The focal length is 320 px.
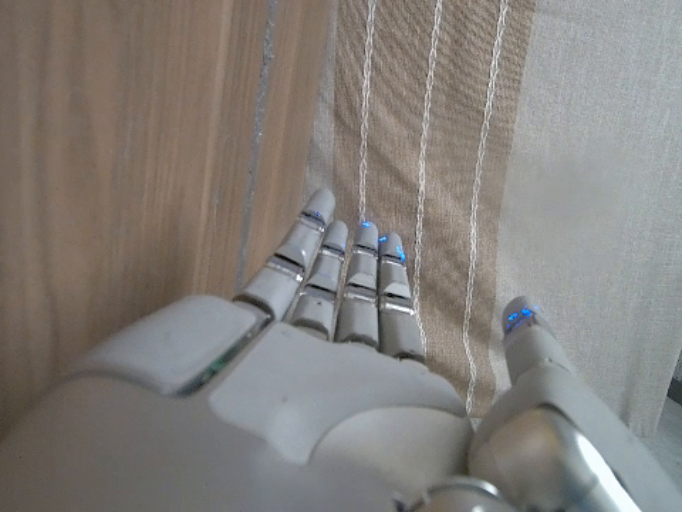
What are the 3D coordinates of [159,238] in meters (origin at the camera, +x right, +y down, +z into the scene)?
(-0.097, -0.009, 0.193)

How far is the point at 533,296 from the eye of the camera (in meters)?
0.57

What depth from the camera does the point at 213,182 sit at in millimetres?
243

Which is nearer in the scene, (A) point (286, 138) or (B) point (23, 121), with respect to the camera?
(B) point (23, 121)

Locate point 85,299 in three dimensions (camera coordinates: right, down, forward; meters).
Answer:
(-0.105, 0.017, 0.152)

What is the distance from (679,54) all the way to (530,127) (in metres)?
0.27

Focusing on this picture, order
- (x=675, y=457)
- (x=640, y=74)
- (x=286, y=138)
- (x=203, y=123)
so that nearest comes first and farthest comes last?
(x=203, y=123), (x=286, y=138), (x=640, y=74), (x=675, y=457)

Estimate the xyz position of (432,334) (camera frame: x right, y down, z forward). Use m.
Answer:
(0.182, 0.143, 0.598)

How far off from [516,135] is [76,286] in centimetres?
59.2

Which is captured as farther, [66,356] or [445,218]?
[445,218]

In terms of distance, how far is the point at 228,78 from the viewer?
0.24 m

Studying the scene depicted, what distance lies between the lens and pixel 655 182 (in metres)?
0.51

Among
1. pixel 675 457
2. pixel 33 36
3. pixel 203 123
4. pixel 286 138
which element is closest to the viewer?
pixel 33 36

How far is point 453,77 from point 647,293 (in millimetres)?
547

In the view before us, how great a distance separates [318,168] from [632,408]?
80.7cm

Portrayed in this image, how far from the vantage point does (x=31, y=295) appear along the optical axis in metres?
0.13

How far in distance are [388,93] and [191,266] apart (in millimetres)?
429

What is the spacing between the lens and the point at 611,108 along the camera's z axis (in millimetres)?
494

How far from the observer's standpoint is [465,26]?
0.50 metres

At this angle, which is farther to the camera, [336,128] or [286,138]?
[336,128]

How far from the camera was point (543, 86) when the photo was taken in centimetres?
50.0

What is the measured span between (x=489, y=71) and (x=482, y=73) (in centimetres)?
1.2

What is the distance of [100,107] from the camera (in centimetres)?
14.1
